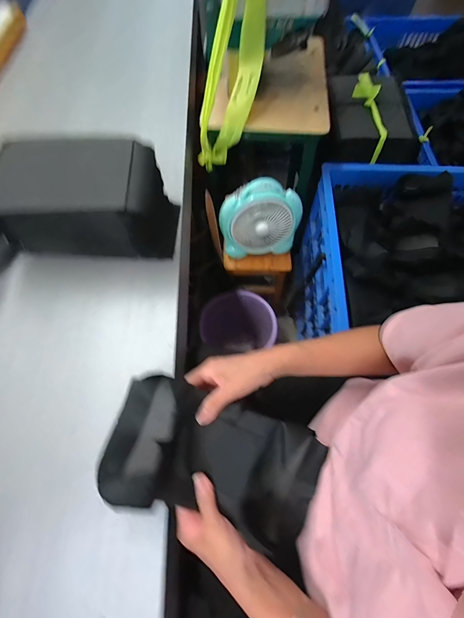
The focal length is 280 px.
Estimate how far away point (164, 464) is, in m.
0.311
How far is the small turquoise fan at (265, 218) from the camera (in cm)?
84.6
